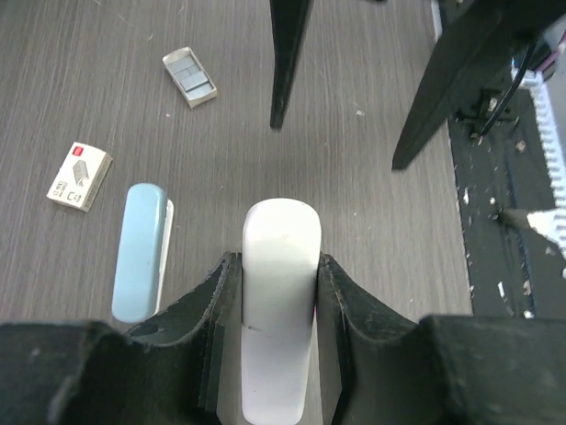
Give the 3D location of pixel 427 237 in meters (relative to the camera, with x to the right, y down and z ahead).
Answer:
(0.138, 0.024, 0.341)

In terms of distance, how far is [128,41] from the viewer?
37.3 cm

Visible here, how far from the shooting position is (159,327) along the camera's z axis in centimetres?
7.3

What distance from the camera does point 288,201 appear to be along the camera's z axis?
13.3 centimetres

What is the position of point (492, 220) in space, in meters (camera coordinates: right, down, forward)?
(0.209, 0.008, 0.353)

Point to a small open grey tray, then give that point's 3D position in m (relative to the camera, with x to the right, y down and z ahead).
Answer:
(189, 77), at (-0.091, -0.131, 0.354)

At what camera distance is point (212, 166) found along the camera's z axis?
34.1 cm

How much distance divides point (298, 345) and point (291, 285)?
2.7cm

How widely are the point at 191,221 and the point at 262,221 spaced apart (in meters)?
0.213

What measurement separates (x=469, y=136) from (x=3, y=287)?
45.6 centimetres

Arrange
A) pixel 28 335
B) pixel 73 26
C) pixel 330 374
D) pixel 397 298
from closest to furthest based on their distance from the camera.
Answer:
pixel 28 335
pixel 330 374
pixel 397 298
pixel 73 26

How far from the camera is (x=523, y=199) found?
0.362 meters

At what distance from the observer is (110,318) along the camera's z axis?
29.1 centimetres

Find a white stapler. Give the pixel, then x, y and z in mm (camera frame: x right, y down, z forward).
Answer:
(280,298), at (-1, 31, 130)

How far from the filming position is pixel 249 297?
130mm

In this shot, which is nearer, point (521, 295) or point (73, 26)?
point (521, 295)

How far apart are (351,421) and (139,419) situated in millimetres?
47

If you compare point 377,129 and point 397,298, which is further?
point 377,129

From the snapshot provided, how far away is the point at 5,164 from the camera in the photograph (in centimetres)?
32.1
